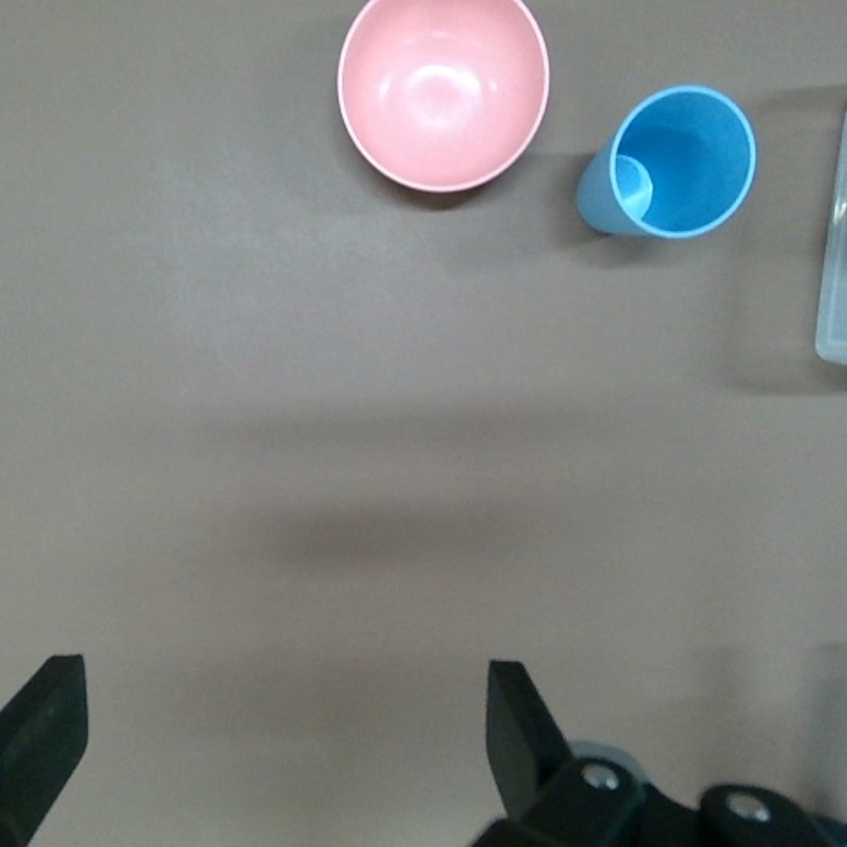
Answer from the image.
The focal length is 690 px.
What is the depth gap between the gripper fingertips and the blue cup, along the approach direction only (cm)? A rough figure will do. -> Roughly 32 centimetres ahead of the tips.
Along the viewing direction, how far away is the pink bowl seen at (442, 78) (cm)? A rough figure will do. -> 47 centimetres or so.
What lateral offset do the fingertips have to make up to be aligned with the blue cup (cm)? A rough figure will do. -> Roughly 24 centimetres to the right.
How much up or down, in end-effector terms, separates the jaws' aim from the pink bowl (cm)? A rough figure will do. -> Offset is 26 centimetres up.
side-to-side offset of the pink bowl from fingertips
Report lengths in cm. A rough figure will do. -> Probably 9 centimetres to the right.
